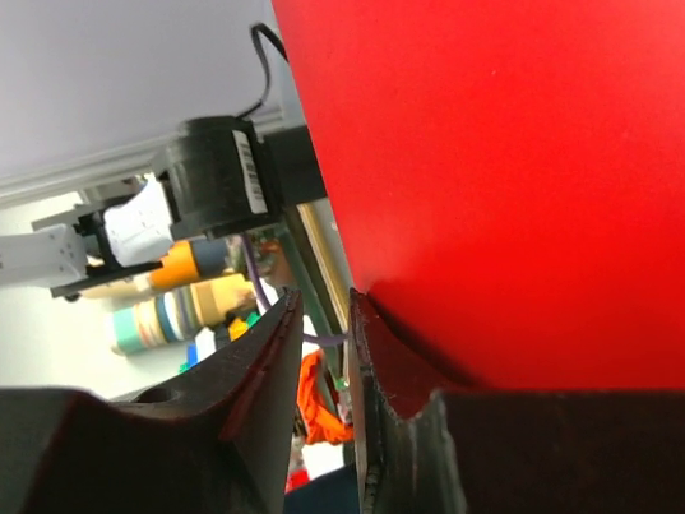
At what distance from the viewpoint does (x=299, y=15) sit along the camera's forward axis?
5.24 inches

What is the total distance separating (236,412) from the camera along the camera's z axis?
0.077 meters

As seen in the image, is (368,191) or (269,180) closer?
(368,191)

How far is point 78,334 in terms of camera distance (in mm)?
2400

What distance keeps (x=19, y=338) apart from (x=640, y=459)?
277.6 cm

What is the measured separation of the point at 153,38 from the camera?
1.898 ft

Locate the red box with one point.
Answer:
[526,128]

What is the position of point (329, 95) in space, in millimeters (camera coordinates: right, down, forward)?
(-3, -43, 133)

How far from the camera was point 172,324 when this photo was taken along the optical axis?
246.0cm

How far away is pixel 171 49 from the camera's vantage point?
59.9cm

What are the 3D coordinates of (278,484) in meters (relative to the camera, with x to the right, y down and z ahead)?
(-0.014, 0.051, 0.113)

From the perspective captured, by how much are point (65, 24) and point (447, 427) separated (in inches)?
25.10

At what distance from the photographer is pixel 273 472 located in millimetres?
106

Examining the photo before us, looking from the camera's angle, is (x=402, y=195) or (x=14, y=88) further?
(x=14, y=88)

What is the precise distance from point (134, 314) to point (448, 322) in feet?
8.479

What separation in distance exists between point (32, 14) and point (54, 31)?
27 millimetres

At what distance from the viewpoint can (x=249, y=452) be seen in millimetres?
84
